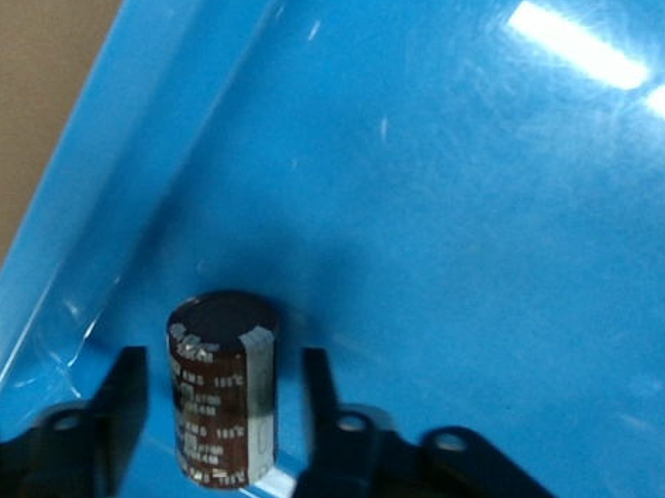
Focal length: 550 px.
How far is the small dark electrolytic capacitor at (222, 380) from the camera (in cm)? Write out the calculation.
Physical size ~ 5.1 cm
Edge pixels: (222, 291), (222, 488)
Apparent size = 488 - 291 = 197 px
Distance = focal length * physical size / apparent size = 550 * 5.1 / 197 = 14.2 cm
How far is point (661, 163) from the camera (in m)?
0.129
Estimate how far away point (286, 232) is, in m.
0.148
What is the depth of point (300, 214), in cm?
14.6
